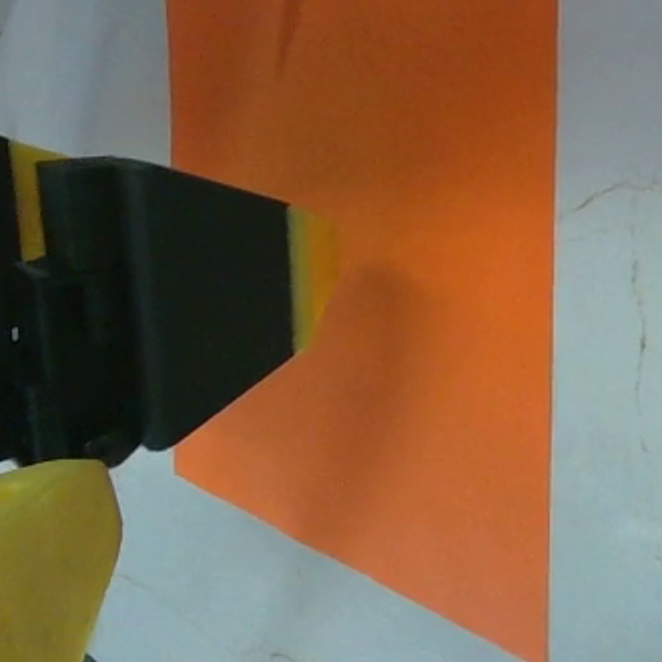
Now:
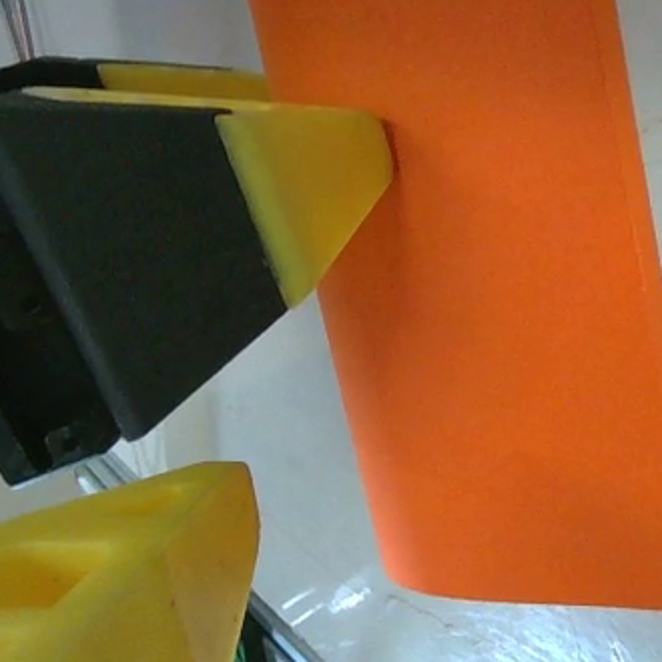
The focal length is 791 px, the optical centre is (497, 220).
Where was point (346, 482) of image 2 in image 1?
[248, 537]
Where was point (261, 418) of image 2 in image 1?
[166, 478]
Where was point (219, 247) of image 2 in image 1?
moved
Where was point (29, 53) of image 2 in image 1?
out of view
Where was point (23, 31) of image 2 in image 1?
out of view
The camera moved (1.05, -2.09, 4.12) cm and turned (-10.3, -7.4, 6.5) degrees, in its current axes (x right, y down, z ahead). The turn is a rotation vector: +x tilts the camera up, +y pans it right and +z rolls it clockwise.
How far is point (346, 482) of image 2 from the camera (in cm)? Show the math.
Match in image 1: (248, 537)
Lens distortion: small
Corrected for the turn = (248, 537) rotated by (10.3, 7.4, -6.5) degrees = (393, 393)
Parallax in y = 393 - 482 = -89 px
Pixels from centre = 393 - 220 = 173 px
Depth = (focal length × move down - pixels from centre × move ahead) / parallax = (791 × (-2.09) - 173 × 4.12) / (-89) = (-1653.19 - 712.76) / (-89) = -2365.95 / (-89) = 26.6 cm
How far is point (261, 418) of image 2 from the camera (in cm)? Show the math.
Match in image 1: (166, 478)
Lens distortion: small
Corrected for the turn = (166, 478) rotated by (10.3, 7.4, -6.5) degrees = (312, 348)
Parallax in y = 348 - 418 = -70 px
Pixels from centre = 348 - 220 = 128 px
Depth = (focal length × move down - pixels from centre × move ahead) / parallax = (791 × (-2.09) - 128 × 4.12) / (-70) = (-1653.19 - 527.36) / (-70) = -2180.55 / (-70) = 31.2 cm
